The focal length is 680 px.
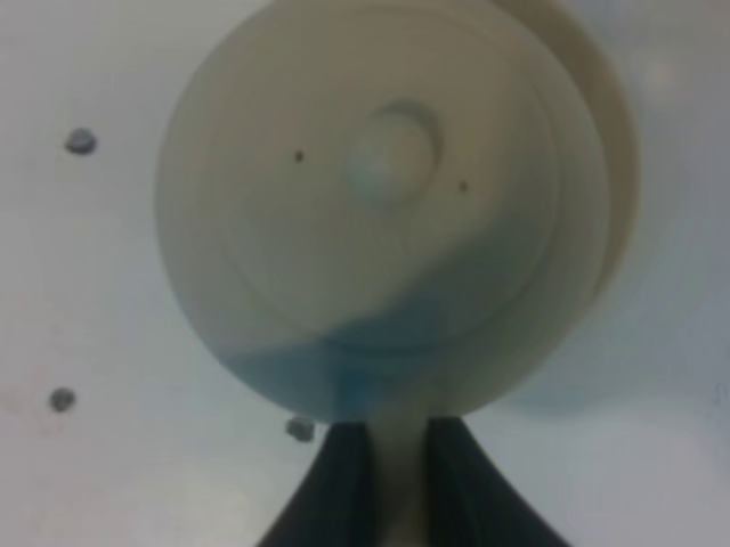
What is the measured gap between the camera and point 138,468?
0.19 m

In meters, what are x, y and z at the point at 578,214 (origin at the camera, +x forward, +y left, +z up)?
(0.176, -0.055, 0.016)

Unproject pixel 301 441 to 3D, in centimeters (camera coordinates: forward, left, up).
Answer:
(18.7, 1.7, -4.5)

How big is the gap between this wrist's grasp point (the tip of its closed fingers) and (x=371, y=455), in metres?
0.01

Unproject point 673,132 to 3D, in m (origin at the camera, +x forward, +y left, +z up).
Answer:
(0.186, -0.083, 0.039)

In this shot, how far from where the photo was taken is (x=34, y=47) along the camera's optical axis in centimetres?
18.9

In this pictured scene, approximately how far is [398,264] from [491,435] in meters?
0.06

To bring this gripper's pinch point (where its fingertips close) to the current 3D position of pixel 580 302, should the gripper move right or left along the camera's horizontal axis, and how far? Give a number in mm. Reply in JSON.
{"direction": "right", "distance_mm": 52}

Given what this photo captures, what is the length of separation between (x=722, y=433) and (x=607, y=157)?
0.08 metres

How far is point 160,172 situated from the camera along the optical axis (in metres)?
0.18

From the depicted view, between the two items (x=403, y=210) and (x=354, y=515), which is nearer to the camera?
(x=354, y=515)

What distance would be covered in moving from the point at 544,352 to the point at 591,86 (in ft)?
0.23

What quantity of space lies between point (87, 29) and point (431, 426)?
0.15 meters

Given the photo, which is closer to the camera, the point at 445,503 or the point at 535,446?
the point at 445,503

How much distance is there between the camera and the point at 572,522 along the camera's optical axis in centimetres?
18.5

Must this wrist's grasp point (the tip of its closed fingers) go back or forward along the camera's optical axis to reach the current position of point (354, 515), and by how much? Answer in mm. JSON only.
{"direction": "back", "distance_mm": 31}

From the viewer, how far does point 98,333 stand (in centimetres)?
18.8

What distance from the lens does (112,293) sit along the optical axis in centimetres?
18.8

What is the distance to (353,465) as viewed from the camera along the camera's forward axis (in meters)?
0.10

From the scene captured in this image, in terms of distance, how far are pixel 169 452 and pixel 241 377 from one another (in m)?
0.03

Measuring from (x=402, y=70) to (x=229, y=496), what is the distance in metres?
0.12

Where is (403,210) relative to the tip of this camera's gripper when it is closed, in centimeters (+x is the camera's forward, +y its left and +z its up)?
(4.8, -0.5, 4.7)

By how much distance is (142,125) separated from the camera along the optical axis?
188mm

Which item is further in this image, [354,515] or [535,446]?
[535,446]

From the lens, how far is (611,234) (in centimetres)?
18.4
